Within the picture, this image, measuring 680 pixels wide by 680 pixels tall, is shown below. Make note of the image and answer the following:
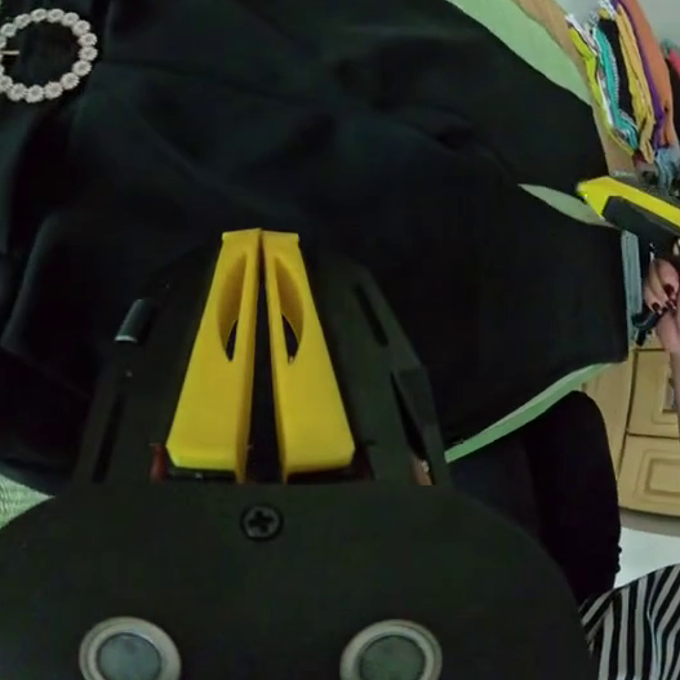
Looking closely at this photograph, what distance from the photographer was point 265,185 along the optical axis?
8.04 inches

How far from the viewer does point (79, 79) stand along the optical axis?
12.9cm

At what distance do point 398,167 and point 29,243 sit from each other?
24.6cm

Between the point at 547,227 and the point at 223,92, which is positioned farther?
the point at 547,227

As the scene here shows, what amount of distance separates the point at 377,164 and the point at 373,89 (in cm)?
8.4

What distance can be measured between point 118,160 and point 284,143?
0.10 metres

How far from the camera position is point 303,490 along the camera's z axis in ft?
0.19

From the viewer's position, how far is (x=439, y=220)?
11.23 inches

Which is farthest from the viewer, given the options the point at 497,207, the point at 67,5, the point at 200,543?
the point at 497,207

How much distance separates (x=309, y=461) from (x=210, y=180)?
0.581 feet

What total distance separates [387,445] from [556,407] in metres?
0.51

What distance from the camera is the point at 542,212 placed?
438mm

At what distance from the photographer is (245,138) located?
0.625ft

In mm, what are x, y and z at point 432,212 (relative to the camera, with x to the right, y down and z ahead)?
(78, -98, 278)

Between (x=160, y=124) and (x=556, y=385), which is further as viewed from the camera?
(x=556, y=385)

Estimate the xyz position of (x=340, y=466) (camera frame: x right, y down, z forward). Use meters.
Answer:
(0.001, 0.025, 0.072)

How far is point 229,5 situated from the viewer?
0.17 m

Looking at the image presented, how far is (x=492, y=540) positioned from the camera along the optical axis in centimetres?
5.8

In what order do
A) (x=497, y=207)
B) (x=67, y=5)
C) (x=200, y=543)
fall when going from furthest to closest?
1. (x=497, y=207)
2. (x=67, y=5)
3. (x=200, y=543)

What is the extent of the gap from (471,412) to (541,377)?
15.9cm

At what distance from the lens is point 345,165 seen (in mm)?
228

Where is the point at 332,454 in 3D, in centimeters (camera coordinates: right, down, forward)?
(-0.1, 2.3, 7.1)

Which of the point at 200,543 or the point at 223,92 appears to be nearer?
the point at 200,543
